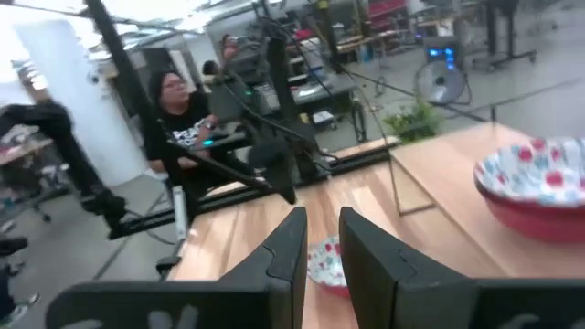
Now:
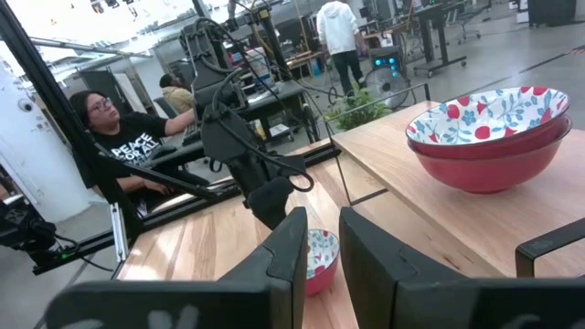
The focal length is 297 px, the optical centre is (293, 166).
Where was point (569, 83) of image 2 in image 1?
out of view
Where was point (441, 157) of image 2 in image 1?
[508, 206]
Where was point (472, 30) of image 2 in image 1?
[547, 20]
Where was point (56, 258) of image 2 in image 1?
[125, 228]
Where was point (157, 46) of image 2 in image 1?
[210, 23]
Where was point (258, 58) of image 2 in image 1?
[312, 49]
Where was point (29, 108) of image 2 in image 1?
[96, 80]
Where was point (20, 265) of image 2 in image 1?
[83, 220]
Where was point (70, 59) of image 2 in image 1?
[130, 34]
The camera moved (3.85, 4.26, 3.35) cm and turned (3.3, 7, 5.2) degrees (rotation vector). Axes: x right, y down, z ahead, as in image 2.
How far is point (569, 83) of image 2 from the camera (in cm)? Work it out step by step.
Match in image 1: out of view, so can't triangulate
Depth by eye ≈ 284.0 cm
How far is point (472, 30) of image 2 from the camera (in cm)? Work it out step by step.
Match in image 1: (547, 20)
Lens distortion: small
Corrected for the turn = (547, 20) rotated by (-3.3, -7, -5.2) degrees = (473, 34)
Disparity in y = 34 − 30 = 4 px, too small to triangulate
Depth by eye ≈ 482.6 cm
